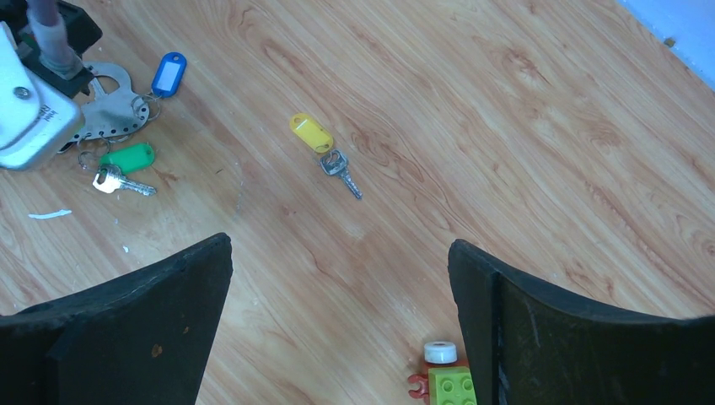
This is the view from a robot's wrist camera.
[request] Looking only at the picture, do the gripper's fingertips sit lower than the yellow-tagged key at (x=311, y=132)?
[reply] yes
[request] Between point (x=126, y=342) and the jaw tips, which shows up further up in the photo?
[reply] the jaw tips
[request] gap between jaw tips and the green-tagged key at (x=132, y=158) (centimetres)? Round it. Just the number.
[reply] 26
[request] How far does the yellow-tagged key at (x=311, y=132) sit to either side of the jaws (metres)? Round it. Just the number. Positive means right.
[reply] -0.03
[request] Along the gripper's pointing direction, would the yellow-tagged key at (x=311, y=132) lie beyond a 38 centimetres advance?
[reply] no
